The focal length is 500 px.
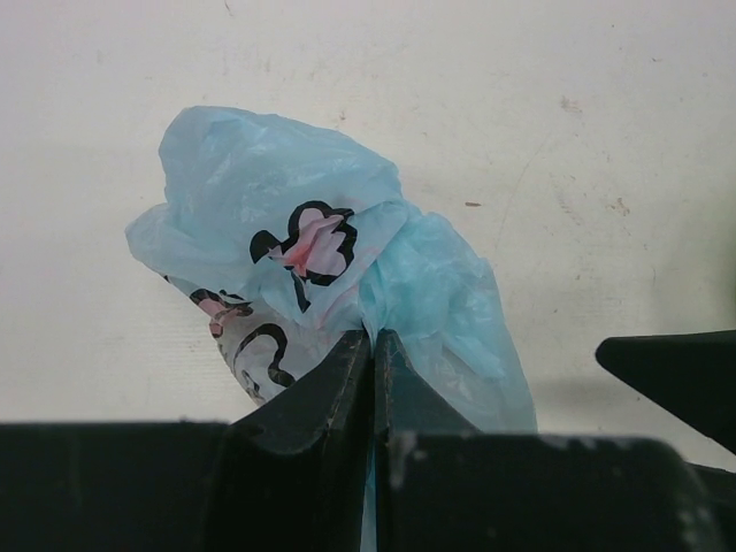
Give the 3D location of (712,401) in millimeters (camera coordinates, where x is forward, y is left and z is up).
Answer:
(211, -153, -56)

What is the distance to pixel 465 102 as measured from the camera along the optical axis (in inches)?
16.18

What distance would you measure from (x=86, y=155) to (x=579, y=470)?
424 millimetres

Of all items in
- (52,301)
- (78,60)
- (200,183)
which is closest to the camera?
(200,183)

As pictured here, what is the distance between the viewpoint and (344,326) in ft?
0.467

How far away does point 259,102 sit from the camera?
397mm

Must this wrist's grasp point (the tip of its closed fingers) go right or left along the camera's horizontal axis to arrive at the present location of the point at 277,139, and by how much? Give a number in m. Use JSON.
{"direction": "left", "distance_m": 0.031}

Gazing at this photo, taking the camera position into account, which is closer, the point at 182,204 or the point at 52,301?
the point at 182,204

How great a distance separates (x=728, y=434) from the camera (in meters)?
0.210

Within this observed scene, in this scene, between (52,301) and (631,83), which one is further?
(631,83)

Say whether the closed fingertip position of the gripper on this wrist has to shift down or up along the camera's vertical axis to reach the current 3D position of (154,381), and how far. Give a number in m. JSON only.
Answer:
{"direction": "down", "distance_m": 0.053}

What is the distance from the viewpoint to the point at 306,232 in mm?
150

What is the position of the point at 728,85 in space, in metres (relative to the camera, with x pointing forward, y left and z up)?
(0.436, -0.329, 0.174)

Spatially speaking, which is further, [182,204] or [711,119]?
[711,119]

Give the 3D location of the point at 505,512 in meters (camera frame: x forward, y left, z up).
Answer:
(0.029, -0.008, -0.014)

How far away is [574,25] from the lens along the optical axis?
438 millimetres

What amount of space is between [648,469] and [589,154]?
0.430 m

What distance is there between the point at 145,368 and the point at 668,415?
0.381m

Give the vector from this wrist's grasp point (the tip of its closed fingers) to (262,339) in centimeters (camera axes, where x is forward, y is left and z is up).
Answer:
(0.7, 3.5, -0.1)

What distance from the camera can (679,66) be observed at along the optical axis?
1.433 feet

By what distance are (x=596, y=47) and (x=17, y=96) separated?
0.475m

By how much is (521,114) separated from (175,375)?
1.108 feet

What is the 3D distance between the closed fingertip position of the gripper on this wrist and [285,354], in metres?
0.027

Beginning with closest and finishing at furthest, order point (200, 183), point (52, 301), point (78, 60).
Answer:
point (200, 183) → point (52, 301) → point (78, 60)

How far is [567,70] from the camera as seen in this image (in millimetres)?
426

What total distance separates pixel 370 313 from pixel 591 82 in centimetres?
38.8

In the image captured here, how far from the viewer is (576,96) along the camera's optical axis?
42.1 cm
